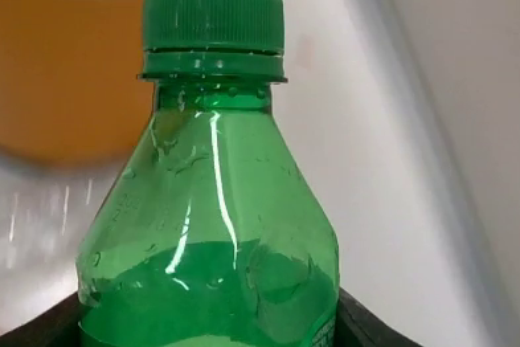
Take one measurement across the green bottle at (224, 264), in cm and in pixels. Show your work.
Real size ≈ 5.5 cm
Edges: (77, 264), (338, 264)
Size in the image = 338 - 77 = 261 px
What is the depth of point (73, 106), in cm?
35.3
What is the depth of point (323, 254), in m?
0.11
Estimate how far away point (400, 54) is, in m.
0.60
